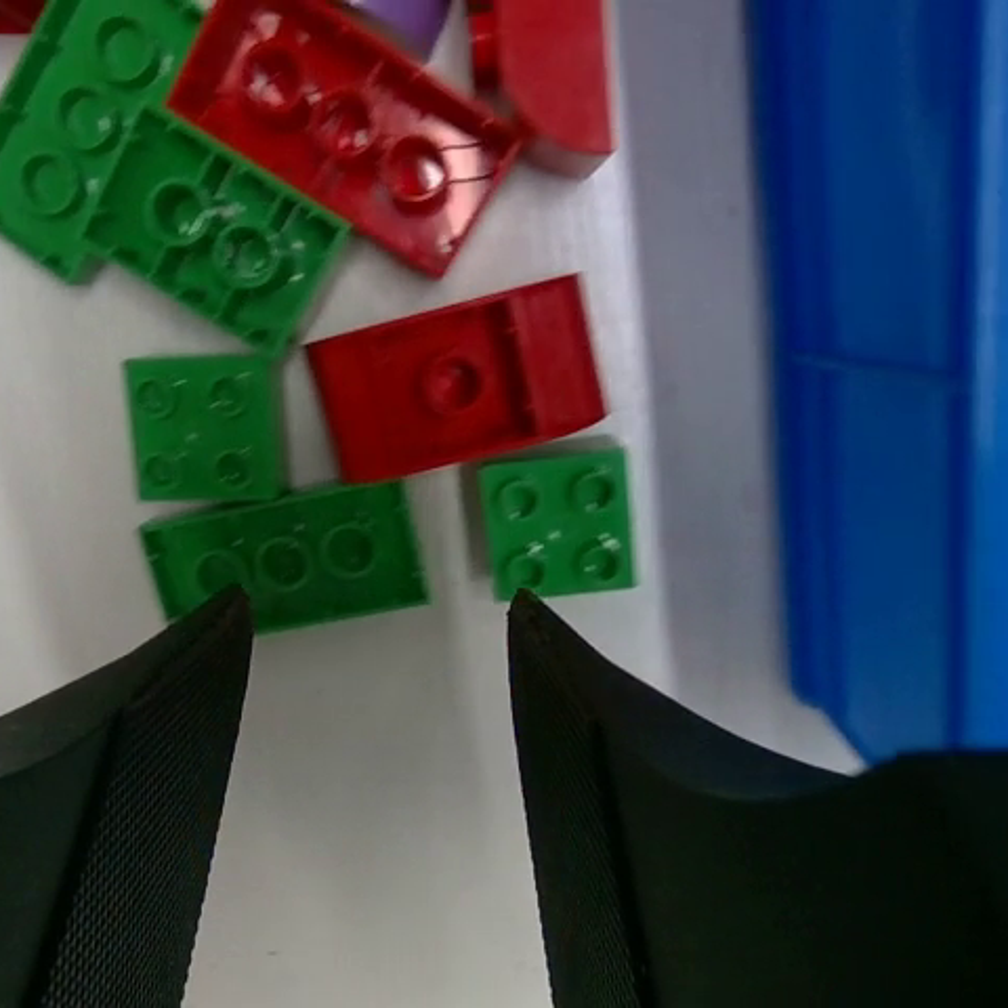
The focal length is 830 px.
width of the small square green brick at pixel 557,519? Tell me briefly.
Best guess: 0.032 metres.
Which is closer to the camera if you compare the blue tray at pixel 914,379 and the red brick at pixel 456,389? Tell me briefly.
I'd say the blue tray.
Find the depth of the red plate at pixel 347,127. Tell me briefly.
The depth is 0.160 metres.
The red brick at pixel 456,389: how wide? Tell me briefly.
0.031 metres
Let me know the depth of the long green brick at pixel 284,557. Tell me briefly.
It's 0.194 metres away.
